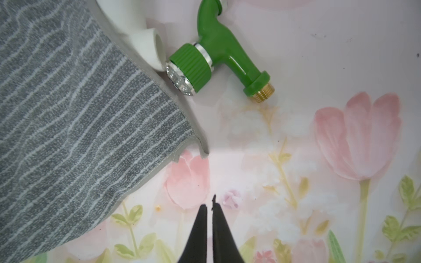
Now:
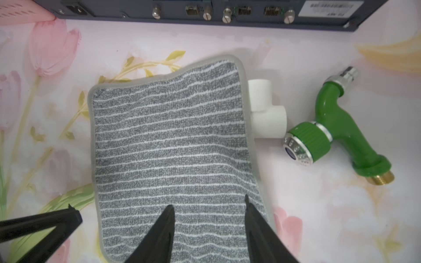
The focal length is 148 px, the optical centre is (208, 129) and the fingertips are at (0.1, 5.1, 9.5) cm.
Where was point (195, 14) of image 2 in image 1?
out of view
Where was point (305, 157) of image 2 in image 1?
[185, 86]
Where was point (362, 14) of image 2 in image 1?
out of view
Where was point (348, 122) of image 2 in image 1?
[228, 39]
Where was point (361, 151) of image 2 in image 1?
[244, 69]
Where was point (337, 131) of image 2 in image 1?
[217, 51]
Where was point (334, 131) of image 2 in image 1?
[214, 52]
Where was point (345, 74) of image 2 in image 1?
out of view
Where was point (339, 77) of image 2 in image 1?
out of view
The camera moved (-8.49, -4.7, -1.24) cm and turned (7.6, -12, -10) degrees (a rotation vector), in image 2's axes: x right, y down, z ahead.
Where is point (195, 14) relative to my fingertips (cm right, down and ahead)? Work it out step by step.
In image 1: out of view, so can't triangulate
Depth by eye ≈ 18.6 cm
Right of the camera ≈ -1.6 cm
Down from the camera ≈ -13.5 cm
Offset = (right, down, depth) - fingertips = (-1.6, -13.5, 18.6) - (0.1, 5.1, 9.5) = (-1.7, -18.6, 9.1) cm
If I closed now, would that point be between the fingertips? no
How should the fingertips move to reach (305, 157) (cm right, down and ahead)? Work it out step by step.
In image 1: (185, 86)
Lens distortion: small
With the camera's turn undone = (185, 86) rotated by (-7.6, 12, 10) degrees = (222, 106)
Shift in x = 222 - 305 = -83 px
Pixels from centre = 222 - 208 = 14 px
Depth = (focal length × move right - pixels from centre × move ahead) / shift = (148 × (-8.49) - 14 × (-1.24)) / (-83) = (-1256.52 - (-17.36)) / (-83) = -1239.16 / (-83) = 14.9 cm
Right of the camera = (x - centre x) × depth / focal length = (305 - 208) × 14.9 / 148 = 9.8 cm
Down from the camera = (y - centre y) × depth / focal length = (157 - 129) × 14.9 / 148 = 2.8 cm
Offset = (right, down, depth) - fingertips = (9.8, 2.8, 14.9) - (0.1, 5.1, 9.5) = (9.7, -2.3, 5.4) cm
If I closed now, would that point be between the fingertips? no
